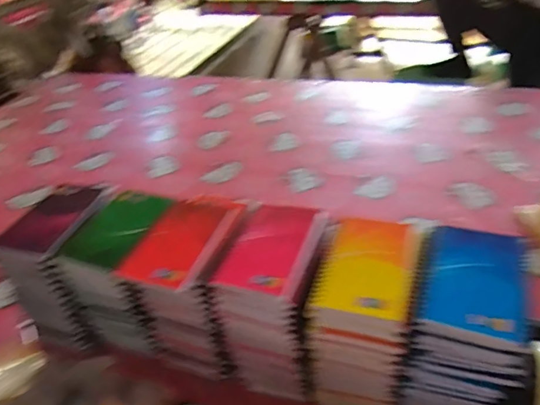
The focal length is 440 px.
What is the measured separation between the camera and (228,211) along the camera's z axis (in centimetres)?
53.6

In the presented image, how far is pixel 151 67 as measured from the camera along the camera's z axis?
219.8 cm

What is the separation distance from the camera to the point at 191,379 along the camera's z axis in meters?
0.562

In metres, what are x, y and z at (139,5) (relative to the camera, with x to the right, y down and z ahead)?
(-0.562, -0.853, 1.943)

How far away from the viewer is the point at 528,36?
173.3cm

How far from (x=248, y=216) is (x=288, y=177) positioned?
1.201ft

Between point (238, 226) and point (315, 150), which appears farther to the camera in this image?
point (315, 150)

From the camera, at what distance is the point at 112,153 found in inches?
41.57

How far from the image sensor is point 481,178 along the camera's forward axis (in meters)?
0.828

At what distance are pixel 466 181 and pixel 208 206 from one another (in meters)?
0.529

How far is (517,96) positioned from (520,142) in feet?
0.804

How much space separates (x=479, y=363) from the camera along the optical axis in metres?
0.401

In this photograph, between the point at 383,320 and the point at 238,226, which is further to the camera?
the point at 238,226

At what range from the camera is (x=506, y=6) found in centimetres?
163.8

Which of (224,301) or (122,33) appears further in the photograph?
(122,33)

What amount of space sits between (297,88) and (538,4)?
3.217 ft

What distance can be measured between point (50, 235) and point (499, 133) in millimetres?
938

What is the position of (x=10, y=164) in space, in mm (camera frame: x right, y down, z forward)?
(-622, -91, 1092)

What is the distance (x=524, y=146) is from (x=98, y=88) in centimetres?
122.0

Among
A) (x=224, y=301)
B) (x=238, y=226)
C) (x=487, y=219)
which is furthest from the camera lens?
(x=487, y=219)

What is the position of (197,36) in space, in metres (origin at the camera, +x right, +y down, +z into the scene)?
(-0.366, -0.842, 2.267)

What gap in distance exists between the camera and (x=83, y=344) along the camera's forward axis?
0.605 meters

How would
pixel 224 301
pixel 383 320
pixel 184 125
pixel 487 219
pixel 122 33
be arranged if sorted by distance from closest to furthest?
pixel 383 320, pixel 224 301, pixel 487 219, pixel 184 125, pixel 122 33
